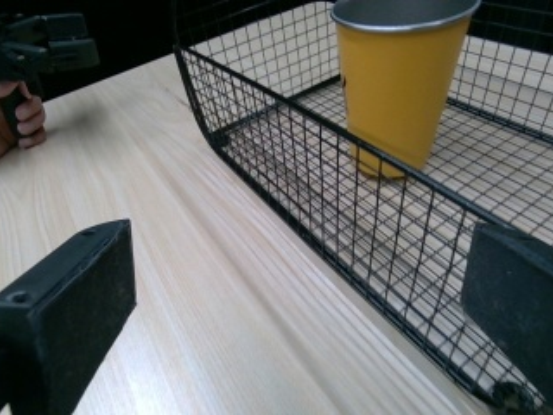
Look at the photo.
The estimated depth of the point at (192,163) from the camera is 0.350 m.
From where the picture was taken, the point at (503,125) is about 0.322 m away.
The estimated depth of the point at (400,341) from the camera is 0.203 m.
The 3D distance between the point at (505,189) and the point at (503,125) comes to 0.085 m.
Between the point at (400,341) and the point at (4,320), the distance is 0.192 m.
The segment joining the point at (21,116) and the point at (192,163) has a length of 0.204 m.
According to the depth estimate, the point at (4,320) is 0.054 m from the camera.
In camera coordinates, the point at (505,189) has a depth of 0.267 m.
